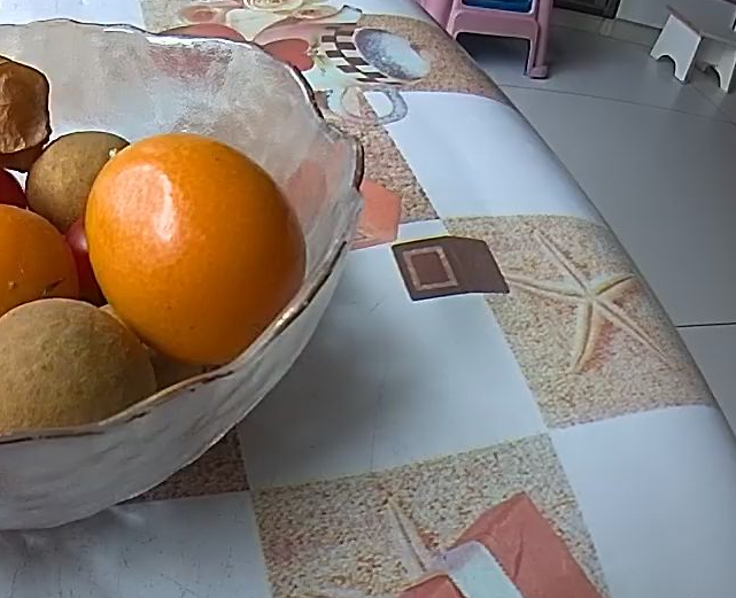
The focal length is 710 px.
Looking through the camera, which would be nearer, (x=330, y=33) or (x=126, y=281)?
(x=126, y=281)

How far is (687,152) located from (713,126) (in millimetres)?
293

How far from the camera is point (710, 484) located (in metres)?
0.144

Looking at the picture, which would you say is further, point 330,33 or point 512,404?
point 330,33

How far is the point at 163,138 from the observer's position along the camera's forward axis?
0.104 m

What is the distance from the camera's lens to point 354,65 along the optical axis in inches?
9.50

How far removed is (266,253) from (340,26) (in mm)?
196

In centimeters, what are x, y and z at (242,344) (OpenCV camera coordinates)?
(-1.8, 0.7, 10.1)

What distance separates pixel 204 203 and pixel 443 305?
8.0 centimetres

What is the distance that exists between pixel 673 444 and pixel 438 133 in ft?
0.382

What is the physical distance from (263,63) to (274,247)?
62mm

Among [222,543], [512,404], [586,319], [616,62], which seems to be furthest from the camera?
[616,62]

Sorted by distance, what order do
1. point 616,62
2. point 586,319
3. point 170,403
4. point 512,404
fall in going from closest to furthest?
point 170,403 → point 512,404 → point 586,319 → point 616,62

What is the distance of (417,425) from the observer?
0.141 metres

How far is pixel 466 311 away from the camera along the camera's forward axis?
16.4cm

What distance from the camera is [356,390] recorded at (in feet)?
0.476

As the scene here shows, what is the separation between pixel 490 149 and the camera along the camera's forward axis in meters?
0.216

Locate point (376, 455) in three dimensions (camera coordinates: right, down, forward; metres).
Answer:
(0.002, 0.030, 0.135)

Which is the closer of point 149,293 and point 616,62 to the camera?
point 149,293

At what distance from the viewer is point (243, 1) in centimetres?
28.0

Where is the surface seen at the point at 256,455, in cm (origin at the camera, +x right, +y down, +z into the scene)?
(-2.1, 3.0, 13.1)

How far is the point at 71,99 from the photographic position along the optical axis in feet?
0.490

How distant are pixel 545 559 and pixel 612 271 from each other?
0.299 feet
